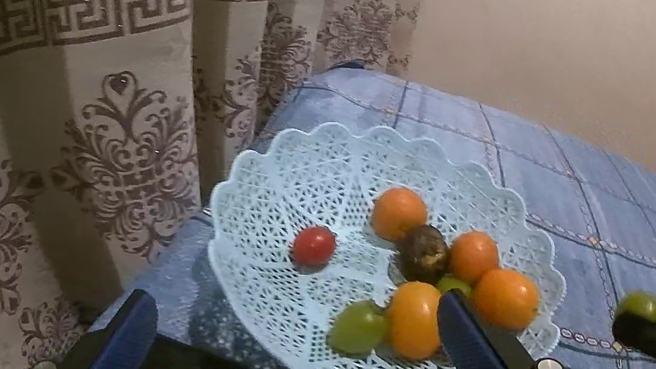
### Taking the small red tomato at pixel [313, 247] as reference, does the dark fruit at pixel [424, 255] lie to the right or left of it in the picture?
right

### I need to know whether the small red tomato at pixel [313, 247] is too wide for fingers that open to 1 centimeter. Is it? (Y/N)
Y

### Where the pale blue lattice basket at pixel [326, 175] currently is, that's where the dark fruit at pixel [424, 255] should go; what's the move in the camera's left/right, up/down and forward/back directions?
5.7 centimeters to the left, 5.2 centimeters up, 5.8 centimeters forward

